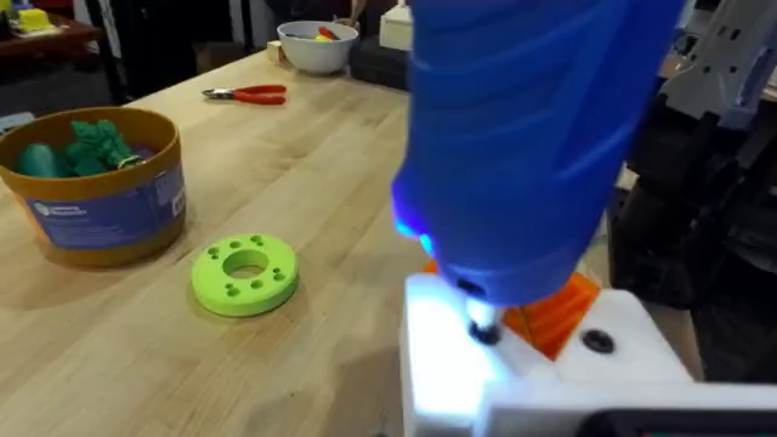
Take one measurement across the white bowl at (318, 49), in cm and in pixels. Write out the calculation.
True size ≈ 12.6 cm
Opposite edges: (282, 47), (351, 47)
Size in the image = 351 − 282 = 69 px
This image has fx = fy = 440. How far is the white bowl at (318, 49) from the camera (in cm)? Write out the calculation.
Depth = focal length × true size ÷ size in the image = 440 × 12.6 ÷ 69 = 80.3 cm
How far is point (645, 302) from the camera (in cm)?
41.3
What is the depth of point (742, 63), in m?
0.34
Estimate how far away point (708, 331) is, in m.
1.41
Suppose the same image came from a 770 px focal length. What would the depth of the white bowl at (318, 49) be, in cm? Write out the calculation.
Depth = focal length × true size ÷ size in the image = 770 × 12.6 ÷ 69 = 140.6 cm
